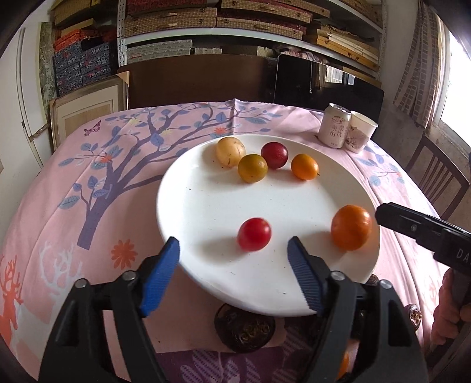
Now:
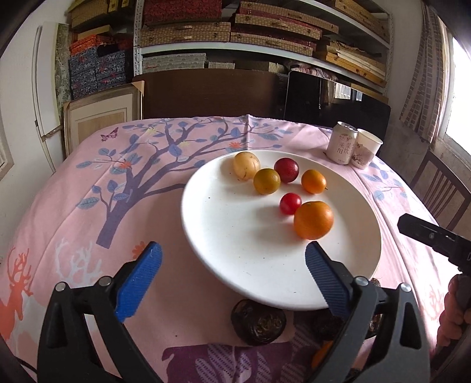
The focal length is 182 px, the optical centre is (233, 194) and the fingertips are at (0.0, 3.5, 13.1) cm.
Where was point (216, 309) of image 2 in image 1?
[199, 313]
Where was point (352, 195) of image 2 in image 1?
[346, 180]
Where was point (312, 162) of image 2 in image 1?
[303, 146]
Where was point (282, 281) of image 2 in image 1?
[270, 280]
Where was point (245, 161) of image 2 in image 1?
[229, 147]
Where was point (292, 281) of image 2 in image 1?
[281, 280]
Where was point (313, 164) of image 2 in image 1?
[303, 148]
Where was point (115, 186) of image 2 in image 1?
[95, 182]
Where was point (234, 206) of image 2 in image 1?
[217, 196]
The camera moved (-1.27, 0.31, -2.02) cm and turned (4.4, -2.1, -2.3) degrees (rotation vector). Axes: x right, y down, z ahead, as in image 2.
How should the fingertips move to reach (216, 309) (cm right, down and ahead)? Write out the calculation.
In image 1: (199, 313)
Lens distortion: too large to triangulate
Depth: about 13.9 cm
Right of the camera: about -1.5 cm
Down from the camera: about 10.4 cm
Offset = (right, down, depth) - fingertips = (-1.5, 10.4, 13.9) - (0.0, 3.5, 13.1) = (-1.5, 6.9, 0.8) cm
Between the fingers? no
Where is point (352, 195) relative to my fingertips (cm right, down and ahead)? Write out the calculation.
In image 1: (346, 180)
Lens distortion: too large to triangulate
Depth: about 24.0 cm
Right of the camera: about 18.7 cm
Down from the camera: about 0.2 cm
Offset = (right, down, depth) - fingertips = (18.7, 0.2, 24.0) - (0.0, 3.5, 13.1) = (18.7, -3.3, 10.9) cm
Between the fingers? no
